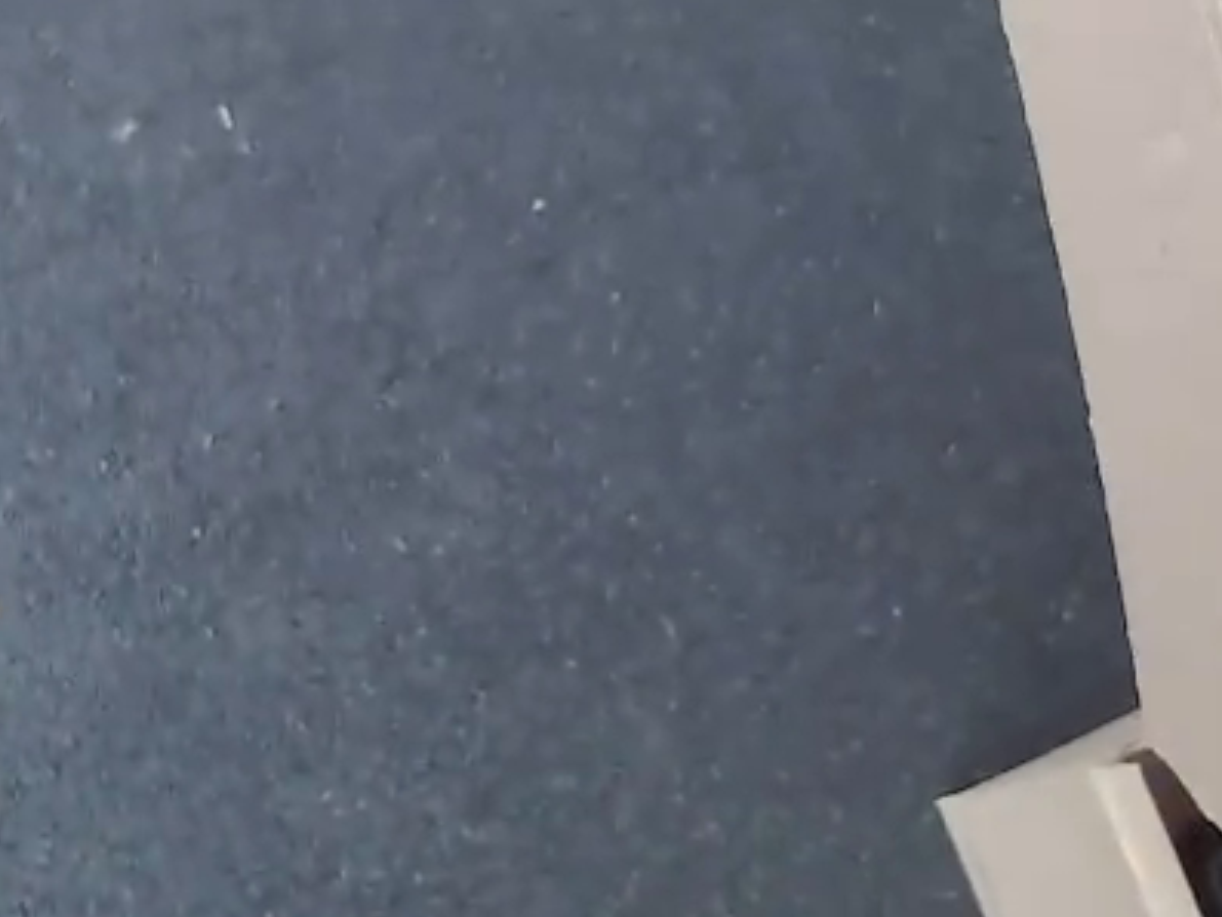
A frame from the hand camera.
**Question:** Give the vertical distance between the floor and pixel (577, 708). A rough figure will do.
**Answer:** 0 cm

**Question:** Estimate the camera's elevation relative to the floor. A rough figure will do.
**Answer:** 28 cm

